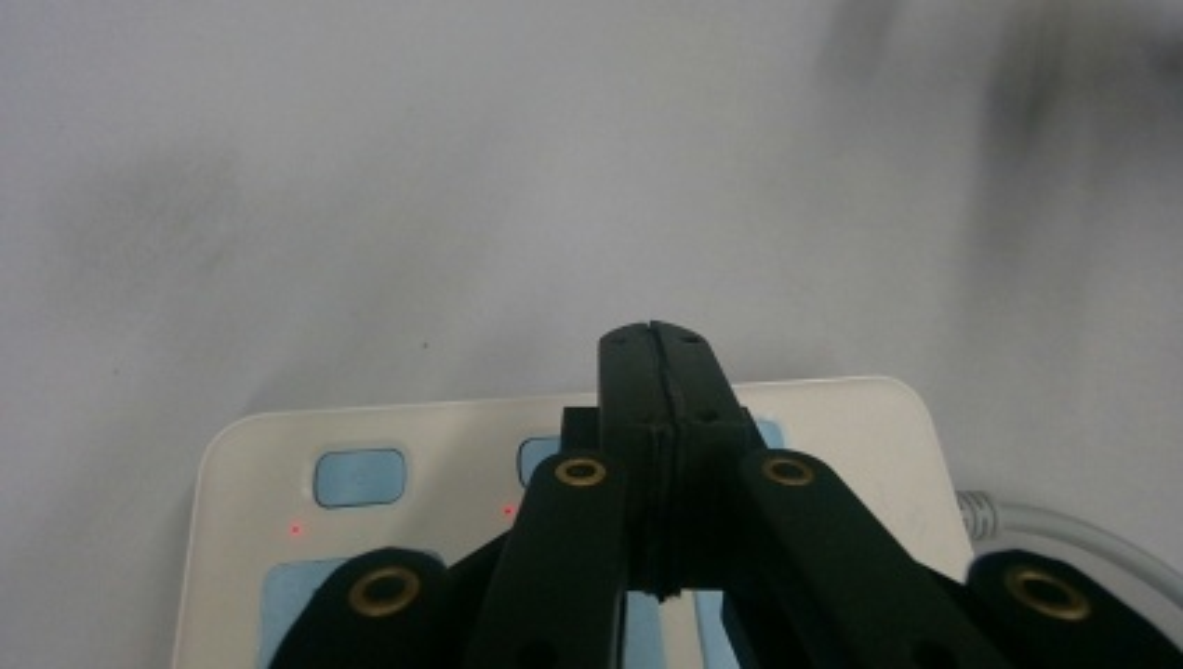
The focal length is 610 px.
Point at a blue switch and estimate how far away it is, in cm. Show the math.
Position in the image: (358, 475)
Endpoints: (316, 478), (403, 478)
Size in the image = 403 − 316 = 87 px
Physical size ≈ 1.8 cm
Distance from the camera = focal length × physical size / size in the image = 610 × 1.8 / 87 = 12.6 cm
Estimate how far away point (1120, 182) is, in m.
0.23
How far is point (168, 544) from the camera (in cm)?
14.4
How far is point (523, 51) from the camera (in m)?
0.22
